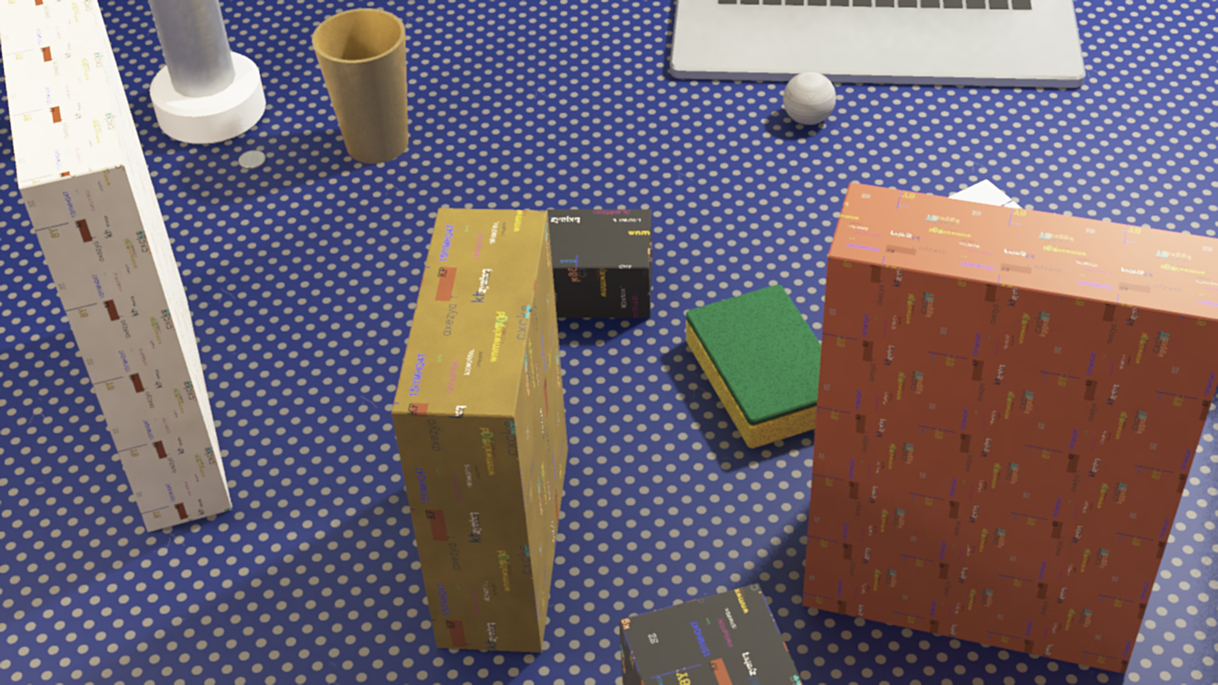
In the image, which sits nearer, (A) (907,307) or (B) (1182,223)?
(A) (907,307)

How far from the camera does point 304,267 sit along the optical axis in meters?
1.243

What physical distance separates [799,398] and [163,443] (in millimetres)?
401

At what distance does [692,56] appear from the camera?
54.63 inches

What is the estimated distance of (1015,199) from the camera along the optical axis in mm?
1265

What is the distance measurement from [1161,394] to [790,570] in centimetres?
29.3

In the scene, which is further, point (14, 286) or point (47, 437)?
point (14, 286)

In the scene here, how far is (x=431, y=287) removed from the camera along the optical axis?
0.917 metres

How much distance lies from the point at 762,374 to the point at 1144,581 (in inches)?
11.58

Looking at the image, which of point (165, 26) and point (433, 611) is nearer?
point (433, 611)

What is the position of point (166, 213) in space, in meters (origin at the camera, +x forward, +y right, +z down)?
(1.292, -0.339, -0.099)

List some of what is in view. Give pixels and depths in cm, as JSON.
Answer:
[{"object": "ball", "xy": [809, 98], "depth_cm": 130.8}]

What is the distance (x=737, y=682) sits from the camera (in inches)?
29.31

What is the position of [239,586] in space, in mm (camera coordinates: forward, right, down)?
(1040, -228, 150)

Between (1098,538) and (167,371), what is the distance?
53.3 centimetres

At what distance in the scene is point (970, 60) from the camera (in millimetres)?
1369

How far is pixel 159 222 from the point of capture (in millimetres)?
1110

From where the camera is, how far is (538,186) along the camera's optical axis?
129.7cm
